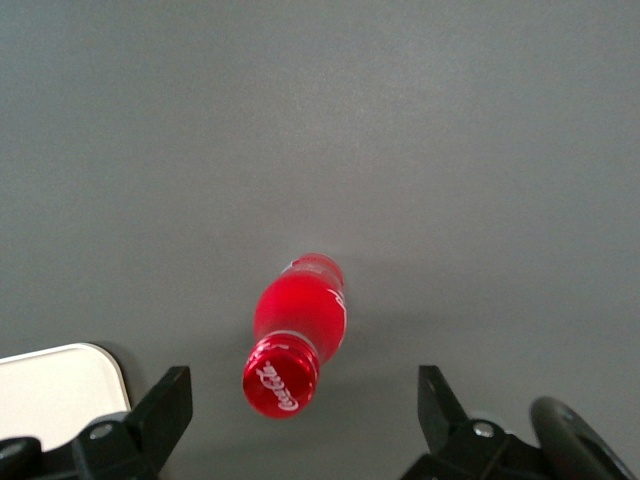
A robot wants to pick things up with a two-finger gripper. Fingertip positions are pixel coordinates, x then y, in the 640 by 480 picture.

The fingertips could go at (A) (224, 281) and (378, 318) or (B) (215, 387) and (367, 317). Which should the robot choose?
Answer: B

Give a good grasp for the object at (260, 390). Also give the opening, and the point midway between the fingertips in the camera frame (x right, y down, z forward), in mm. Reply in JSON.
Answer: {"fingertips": [[237, 318], [348, 351]], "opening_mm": 49, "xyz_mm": [-13, 40, 162]}

